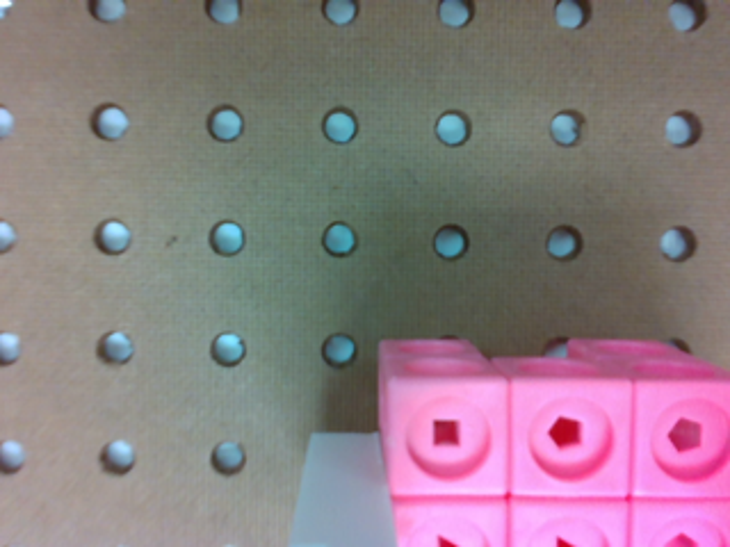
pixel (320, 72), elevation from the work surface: 0.0 centimetres
